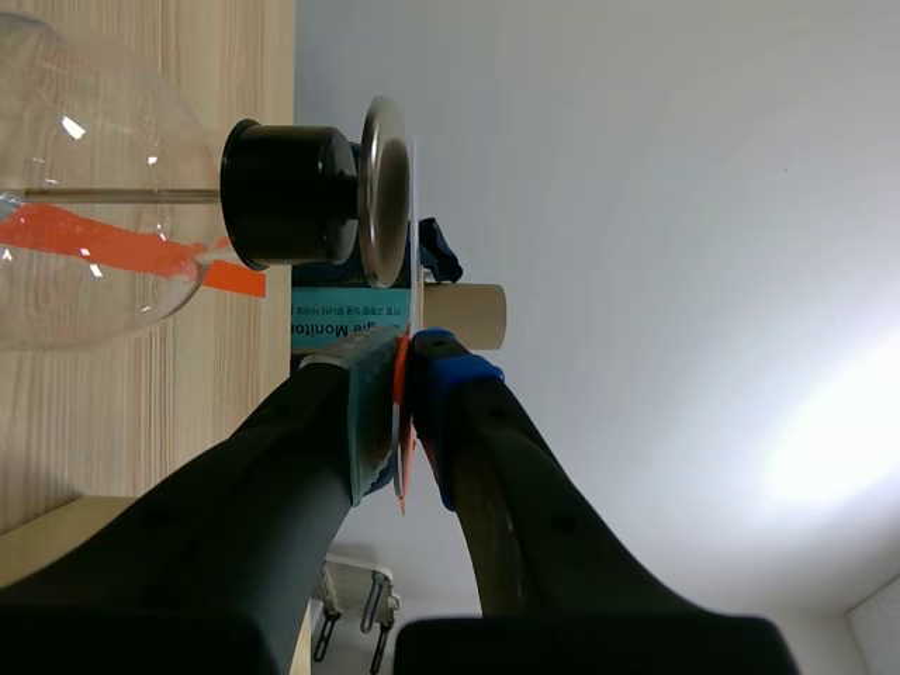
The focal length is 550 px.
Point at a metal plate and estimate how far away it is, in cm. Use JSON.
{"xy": [383, 210], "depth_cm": 13.3}
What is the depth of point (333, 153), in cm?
13.6
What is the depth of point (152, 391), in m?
0.295
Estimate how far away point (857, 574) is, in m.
1.929
